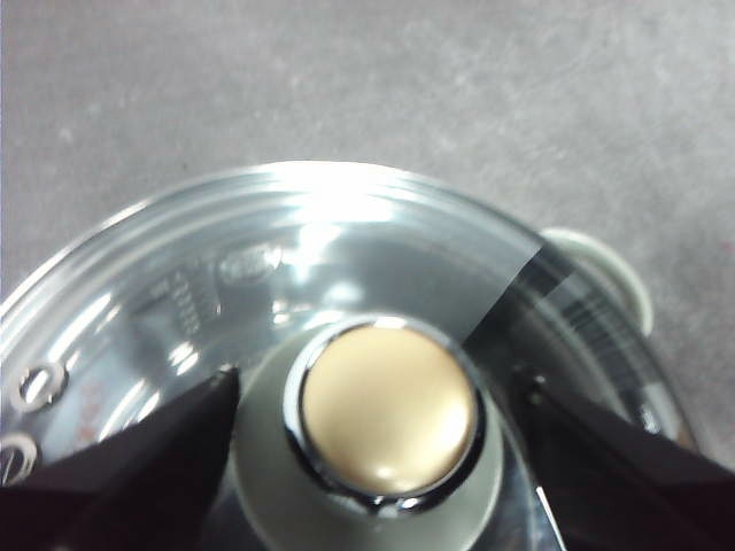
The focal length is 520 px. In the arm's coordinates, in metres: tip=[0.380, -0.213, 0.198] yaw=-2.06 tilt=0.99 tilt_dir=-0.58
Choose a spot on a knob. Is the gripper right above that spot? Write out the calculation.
Knob: at (389, 417)
Spot straight below the gripper: (375, 381)
Offset right in the image ~ 0.001 m
Offset up in the image ~ -0.014 m
Image right, in the arm's axes = (cos(yaw), sin(yaw)) = (cos(-2.06), sin(-2.06)) = (-0.470, -0.883)
Image up, in the arm's axes = (-sin(yaw), cos(yaw)) = (0.883, -0.470)
Move = offset right * image right + offset up * image up = 0.001 * (-0.470, -0.883) + (-0.014) * (0.883, -0.470) = (-0.013, 0.006) m
Goal = tip + move = (0.380, -0.213) + (-0.013, 0.006) = (0.367, -0.207) m
Length of the move = sqrt((-0.013)**2 + 0.006**2) = 0.014 m
Lined up (within 0.02 m)? 0.014 < 0.02, so yes
